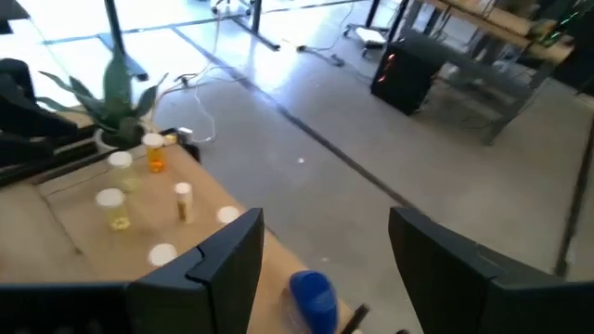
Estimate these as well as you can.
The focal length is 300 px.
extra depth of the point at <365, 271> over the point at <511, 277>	4.9 feet
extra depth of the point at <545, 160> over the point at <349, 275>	3.9 feet
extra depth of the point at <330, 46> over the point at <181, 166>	9.7 feet
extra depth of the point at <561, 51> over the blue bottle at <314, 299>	6.5 feet
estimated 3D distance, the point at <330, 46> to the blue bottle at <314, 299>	11.6 feet
